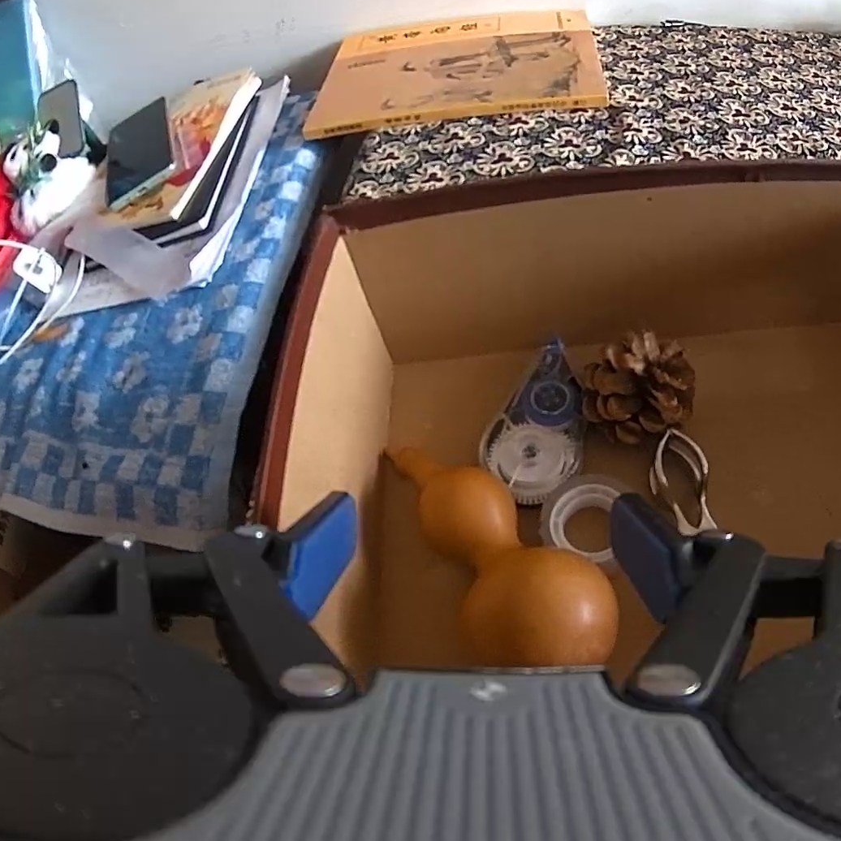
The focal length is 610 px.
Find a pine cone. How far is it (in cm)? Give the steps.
Position in the image: (639, 386)
Opposite edges: (581, 408), (691, 366)
Apparent span = √((691 − 581)² + (408 − 366)²) = 118 px
Real span ≈ 5.1 cm
Depth = focal length × real span ÷ apparent span = 610 × 5.1 ÷ 118 = 26.4 cm
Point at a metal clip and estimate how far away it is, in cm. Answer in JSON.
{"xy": [682, 476], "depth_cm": 24.6}
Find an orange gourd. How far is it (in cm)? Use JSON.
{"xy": [524, 581], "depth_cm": 18.6}
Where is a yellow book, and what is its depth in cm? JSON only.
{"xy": [467, 70], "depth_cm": 47.2}
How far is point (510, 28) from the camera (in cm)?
51.0
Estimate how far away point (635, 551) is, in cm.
12.0
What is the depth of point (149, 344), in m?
0.366
